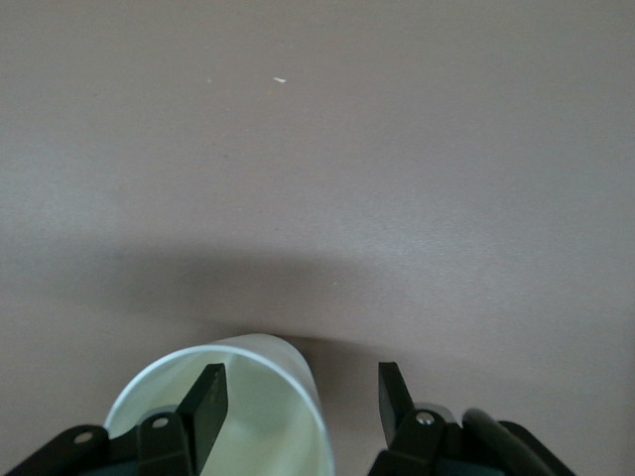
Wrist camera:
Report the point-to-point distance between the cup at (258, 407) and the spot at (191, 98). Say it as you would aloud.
Seventeen centimetres
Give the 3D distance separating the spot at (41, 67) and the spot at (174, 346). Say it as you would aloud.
Seventeen centimetres
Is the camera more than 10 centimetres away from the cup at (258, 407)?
Yep
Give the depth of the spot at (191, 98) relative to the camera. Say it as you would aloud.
Twenty-one centimetres
